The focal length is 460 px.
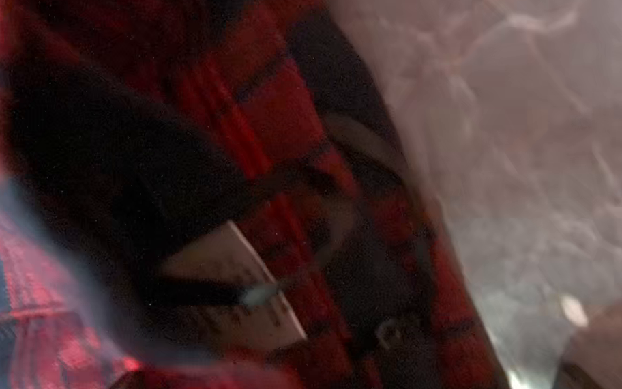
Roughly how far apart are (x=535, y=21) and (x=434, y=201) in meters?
0.04

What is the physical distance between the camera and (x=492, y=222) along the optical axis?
95 mm

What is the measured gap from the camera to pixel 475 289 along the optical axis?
3.98 inches

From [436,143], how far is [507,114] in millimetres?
16

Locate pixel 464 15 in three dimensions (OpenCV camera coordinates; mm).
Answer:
(31, -34, 87)

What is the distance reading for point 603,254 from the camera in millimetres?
87

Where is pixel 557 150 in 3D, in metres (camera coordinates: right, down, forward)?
(0.048, -0.008, 0.086)

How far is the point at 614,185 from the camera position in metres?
0.08

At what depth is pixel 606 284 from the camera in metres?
0.09

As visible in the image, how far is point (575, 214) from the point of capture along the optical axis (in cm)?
8.7

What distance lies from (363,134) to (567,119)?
0.04 m

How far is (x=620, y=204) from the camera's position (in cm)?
8.3

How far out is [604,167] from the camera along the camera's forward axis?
8.2cm

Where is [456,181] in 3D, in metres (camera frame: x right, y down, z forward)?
(0.031, -0.003, 0.097)

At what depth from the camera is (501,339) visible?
0.331ft

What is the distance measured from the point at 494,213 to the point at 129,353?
2.99 inches

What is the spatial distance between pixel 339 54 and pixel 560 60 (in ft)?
0.15
